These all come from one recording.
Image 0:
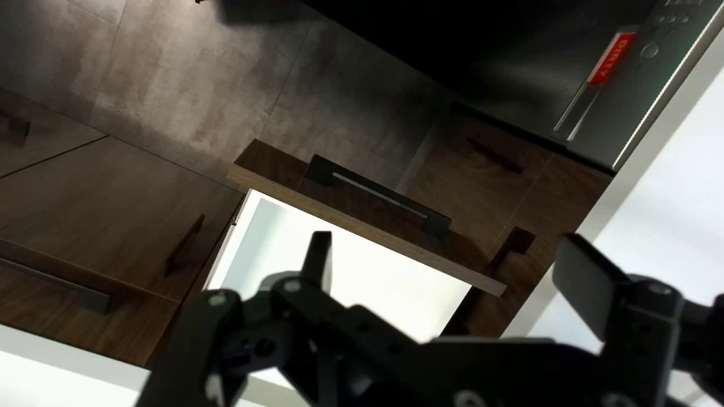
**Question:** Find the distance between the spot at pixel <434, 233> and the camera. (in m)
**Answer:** The distance between the lens and the spot at pixel <434, 233> is 0.592 m.

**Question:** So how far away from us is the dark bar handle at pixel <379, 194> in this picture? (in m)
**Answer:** The dark bar handle at pixel <379, 194> appears at a camera distance of 0.628 m.

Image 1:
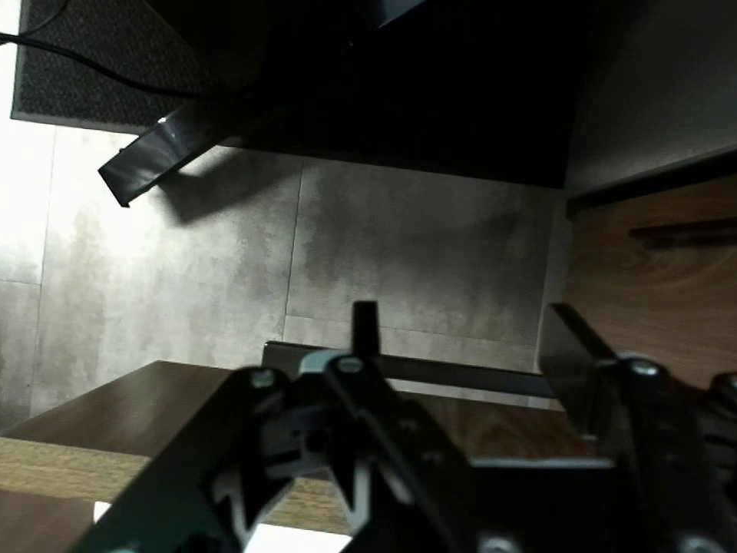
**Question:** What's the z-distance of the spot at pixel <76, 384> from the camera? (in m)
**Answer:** The range from the camera to the spot at pixel <76, 384> is 1.044 m.

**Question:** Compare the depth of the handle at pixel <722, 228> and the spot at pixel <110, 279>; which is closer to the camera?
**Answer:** Weighing the handle at pixel <722, 228> against the spot at pixel <110, 279> for camera distance, the nearer is the handle at pixel <722, 228>.

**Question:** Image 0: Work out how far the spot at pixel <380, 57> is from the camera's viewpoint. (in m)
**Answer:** The camera is separated from the spot at pixel <380, 57> by 1.213 m.

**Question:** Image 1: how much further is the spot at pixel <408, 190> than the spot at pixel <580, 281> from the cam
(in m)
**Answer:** Relative to the spot at pixel <580, 281>, the spot at pixel <408, 190> is further back by 0.165 m.

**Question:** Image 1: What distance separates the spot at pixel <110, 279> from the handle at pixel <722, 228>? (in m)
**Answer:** The real-world distance between the spot at pixel <110, 279> and the handle at pixel <722, 228> is approximately 0.952 m.

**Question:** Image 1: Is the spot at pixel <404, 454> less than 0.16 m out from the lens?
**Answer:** Yes

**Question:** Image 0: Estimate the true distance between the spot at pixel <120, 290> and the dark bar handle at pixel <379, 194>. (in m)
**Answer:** Measured in 3D, the distance from the spot at pixel <120, 290> to the dark bar handle at pixel <379, 194> is 0.433 m.

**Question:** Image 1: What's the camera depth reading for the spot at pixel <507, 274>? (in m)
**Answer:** From where the picture was taken, the spot at pixel <507, 274> is about 1.014 m away.

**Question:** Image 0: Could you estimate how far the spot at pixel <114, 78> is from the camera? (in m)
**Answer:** The z-distance from the camera to the spot at pixel <114, 78> is 1.180 m.

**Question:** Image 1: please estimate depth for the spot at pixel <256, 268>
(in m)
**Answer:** The depth of the spot at pixel <256, 268> is 1.024 m.

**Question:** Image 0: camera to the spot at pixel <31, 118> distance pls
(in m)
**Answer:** In camera coordinates, the spot at pixel <31, 118> has a depth of 1.027 m.

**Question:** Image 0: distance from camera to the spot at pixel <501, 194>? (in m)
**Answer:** The photo places the spot at pixel <501, 194> at a depth of 0.747 m.

